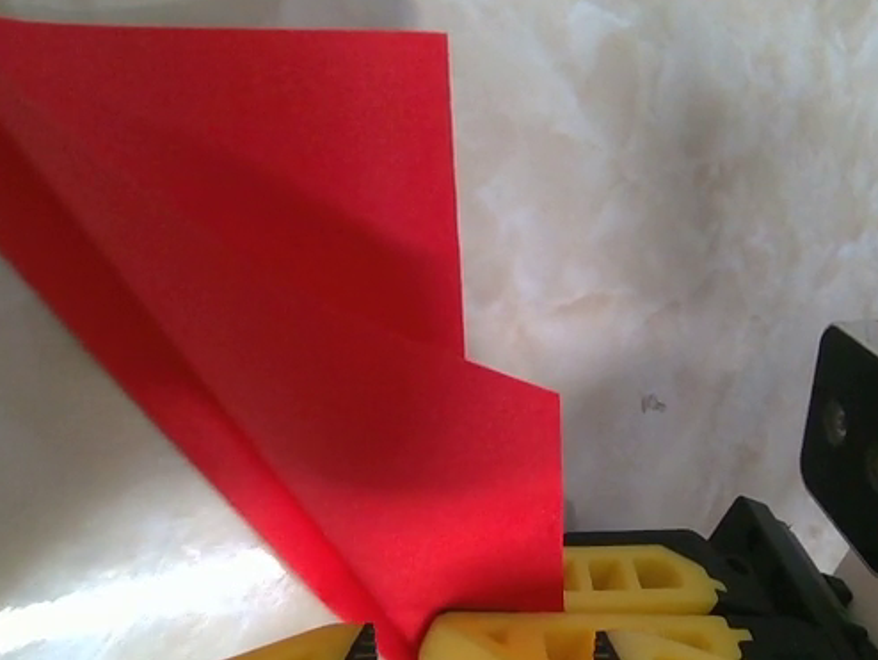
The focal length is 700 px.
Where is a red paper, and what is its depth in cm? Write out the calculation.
Pixel: (226, 203)
Edges: (130, 392), (448, 105)
Size in the image = √((448 - 130)² + (392 - 105)²) = 428 px
True size ≈ 7.0 cm
Depth = focal length × true size / size in the image = 700 × 7.0 / 428 = 11.4 cm
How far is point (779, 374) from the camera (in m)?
0.280
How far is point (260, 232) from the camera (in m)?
0.109
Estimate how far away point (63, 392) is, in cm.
9.7
